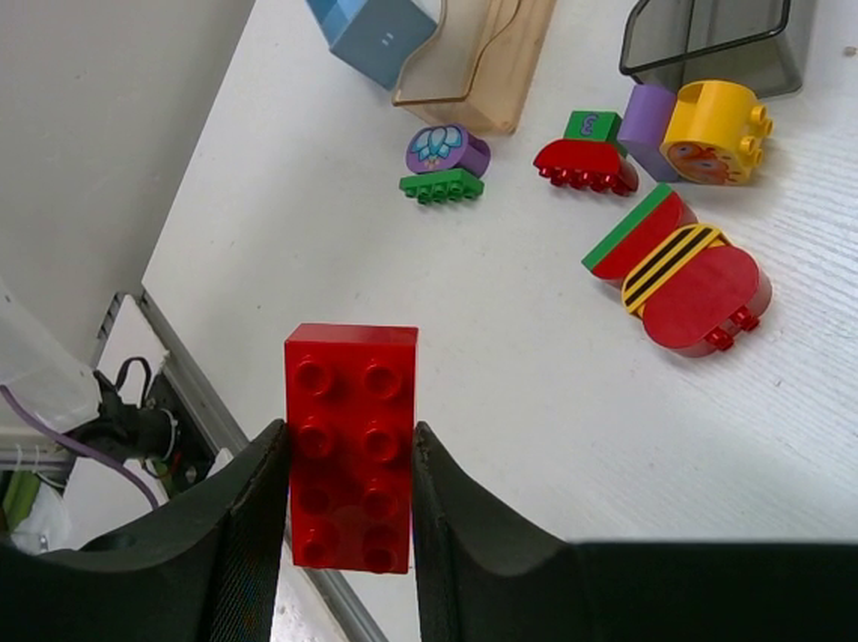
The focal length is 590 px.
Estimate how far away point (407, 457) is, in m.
0.142
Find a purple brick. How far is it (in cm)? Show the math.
Location: (652, 104)
Edge pixels: (646, 84), (648, 171)
Apparent size = √((648 − 646)² + (171 − 84)²) = 87 px
Physical size ≈ 5.0 cm
Depth = focal length × physical size / apparent size = 590 × 5.0 / 87 = 33.9 cm
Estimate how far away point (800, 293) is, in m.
0.310
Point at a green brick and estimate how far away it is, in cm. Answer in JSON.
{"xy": [663, 191], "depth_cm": 33.8}
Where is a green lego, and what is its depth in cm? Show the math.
Location: (441, 187)
Edge pixels: (401, 190), (482, 182)
Apparent size = √((482 − 401)² + (190 − 182)²) = 81 px
Physical size ≈ 6.8 cm
Depth = focal length × physical size / apparent size = 590 × 6.8 / 81 = 49.5 cm
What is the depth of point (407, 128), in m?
0.541
